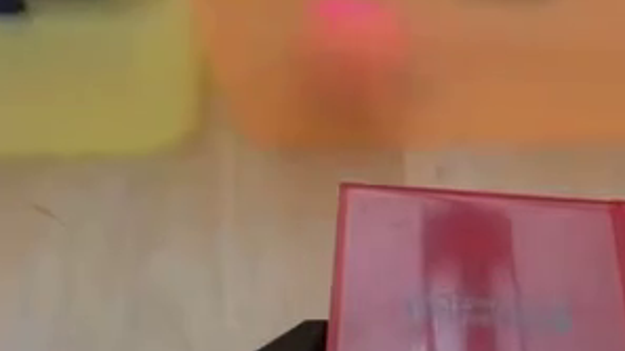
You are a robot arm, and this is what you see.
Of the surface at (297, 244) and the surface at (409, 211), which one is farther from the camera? The surface at (297, 244) is further away.
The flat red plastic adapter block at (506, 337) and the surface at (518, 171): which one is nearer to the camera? That would be the flat red plastic adapter block at (506, 337).
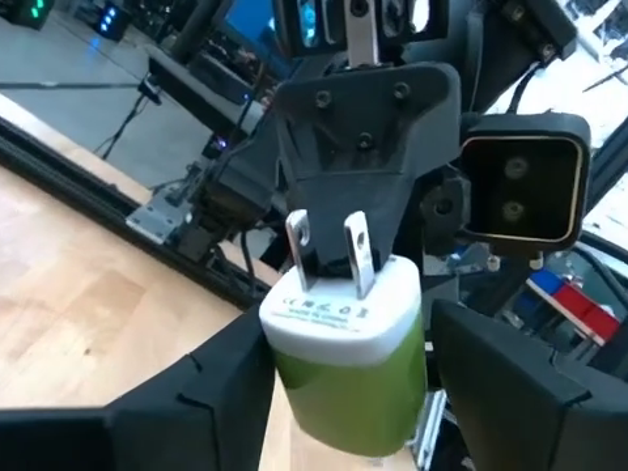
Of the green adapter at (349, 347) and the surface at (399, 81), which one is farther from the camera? The surface at (399, 81) is further away.
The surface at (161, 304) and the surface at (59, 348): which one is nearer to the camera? That would be the surface at (59, 348).
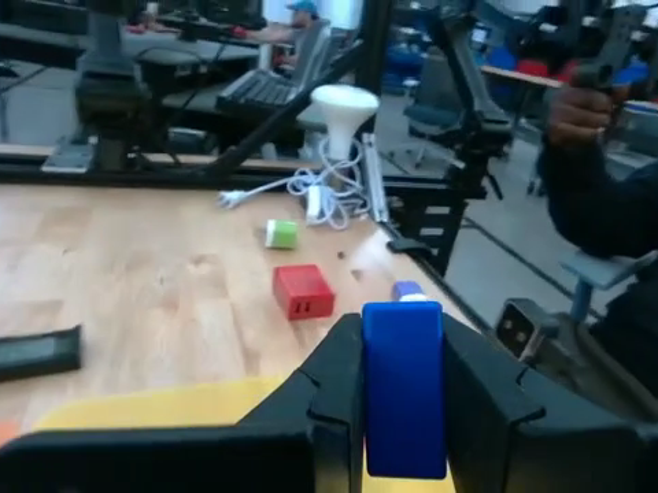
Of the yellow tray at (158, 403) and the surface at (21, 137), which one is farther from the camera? The surface at (21, 137) is further away.
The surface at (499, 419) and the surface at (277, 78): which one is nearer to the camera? That would be the surface at (499, 419).
